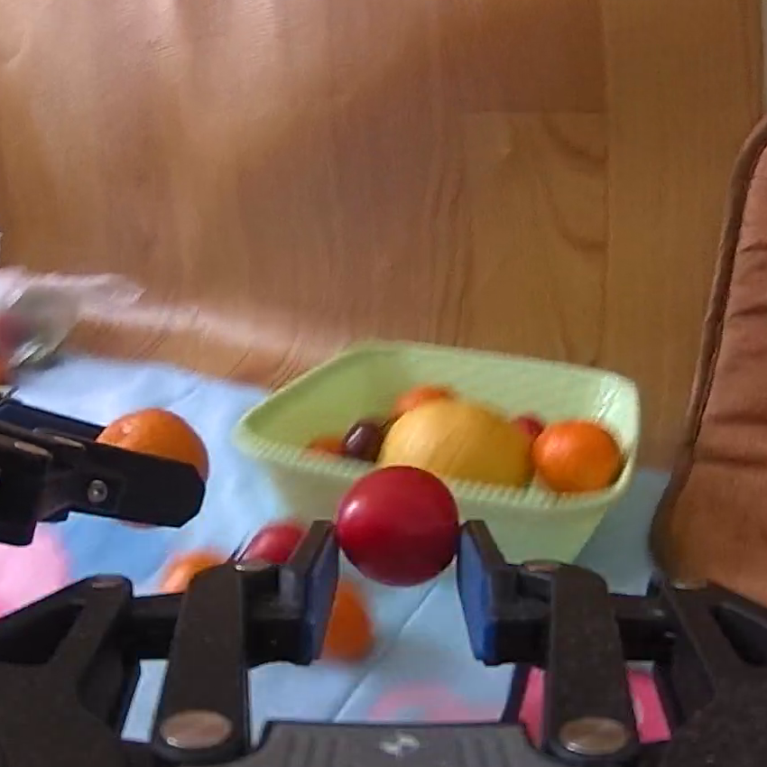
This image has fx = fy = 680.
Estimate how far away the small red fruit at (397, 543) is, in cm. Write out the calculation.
True span ~ 2.6 cm
Opposite edges: (397, 466), (397, 586)
Span in the image = 586 - 466 = 120 px
Depth = focal length * true span / span in the image = 680 * 2.6 / 120 = 14.7 cm
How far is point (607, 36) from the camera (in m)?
0.325
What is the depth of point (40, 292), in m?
0.518
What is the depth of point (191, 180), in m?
0.518
